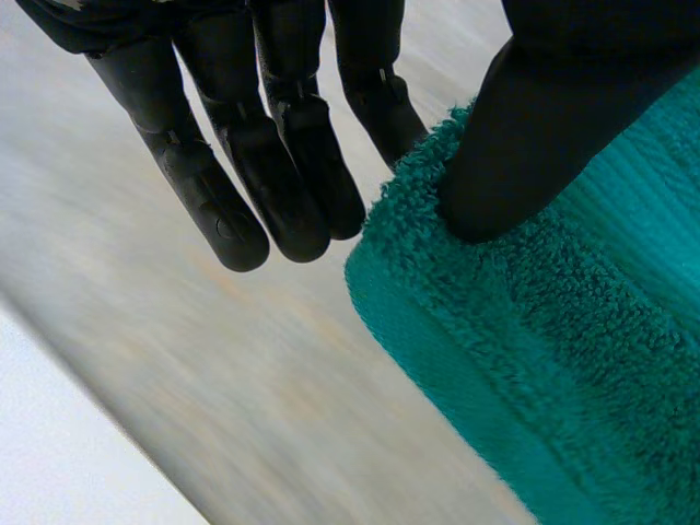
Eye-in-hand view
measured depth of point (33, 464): 50.7 centimetres
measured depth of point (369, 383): 51.6 centimetres
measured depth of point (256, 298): 53.5 centimetres
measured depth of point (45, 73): 59.7 centimetres
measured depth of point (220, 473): 51.7 centimetres
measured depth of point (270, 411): 52.1 centimetres
